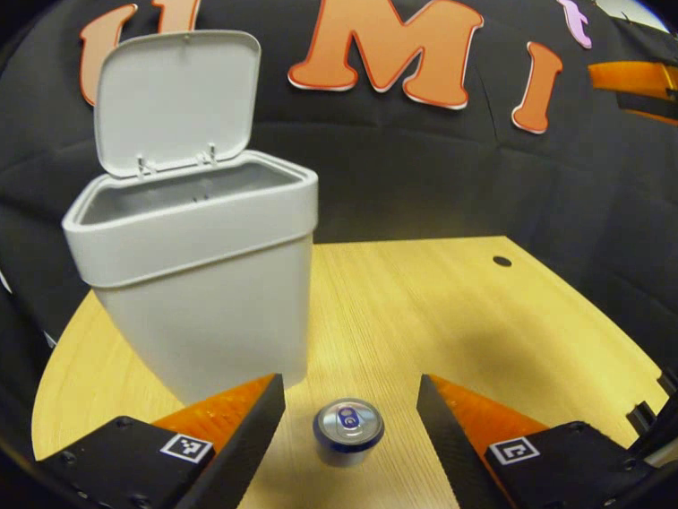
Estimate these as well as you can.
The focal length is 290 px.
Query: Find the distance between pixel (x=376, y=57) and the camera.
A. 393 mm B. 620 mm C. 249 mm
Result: A.
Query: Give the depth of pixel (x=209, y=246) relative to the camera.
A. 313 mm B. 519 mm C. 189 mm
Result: C.
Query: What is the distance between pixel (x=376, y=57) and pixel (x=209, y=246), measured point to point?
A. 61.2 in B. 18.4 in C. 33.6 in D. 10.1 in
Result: B.
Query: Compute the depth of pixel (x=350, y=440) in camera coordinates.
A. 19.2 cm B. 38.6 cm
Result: A.
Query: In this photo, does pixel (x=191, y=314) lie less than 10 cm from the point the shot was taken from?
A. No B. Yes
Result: A.
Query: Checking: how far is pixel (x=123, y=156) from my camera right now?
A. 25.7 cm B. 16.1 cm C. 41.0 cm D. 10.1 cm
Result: A.
